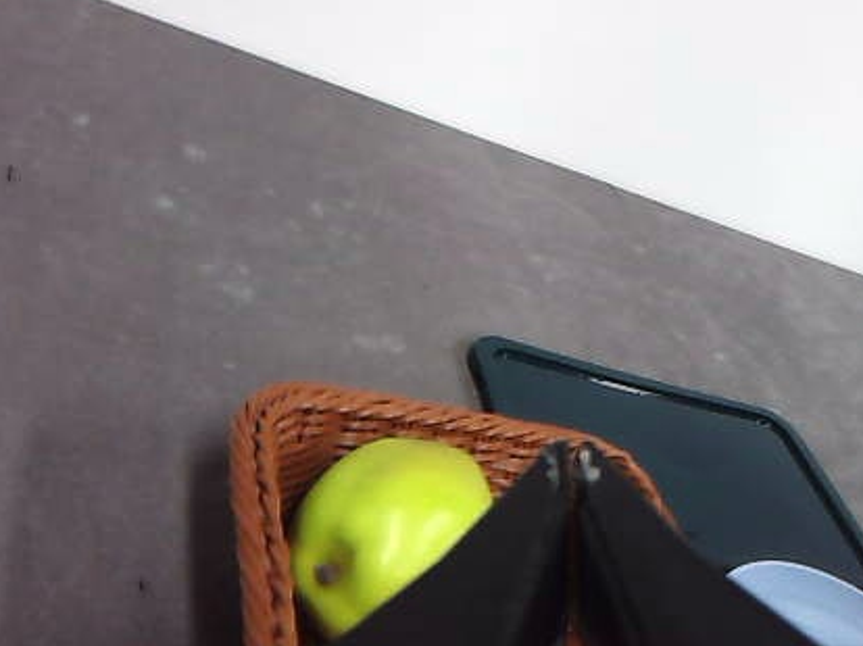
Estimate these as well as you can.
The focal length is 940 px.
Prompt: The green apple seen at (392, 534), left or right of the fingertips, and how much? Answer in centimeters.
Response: left: 5.9 cm

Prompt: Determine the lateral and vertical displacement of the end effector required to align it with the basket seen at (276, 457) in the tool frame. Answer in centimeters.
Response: left: 10.4 cm, then down: 10.3 cm

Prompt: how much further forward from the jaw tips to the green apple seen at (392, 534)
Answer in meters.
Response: 0.147 m

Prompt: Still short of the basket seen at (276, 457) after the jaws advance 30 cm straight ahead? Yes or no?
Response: no

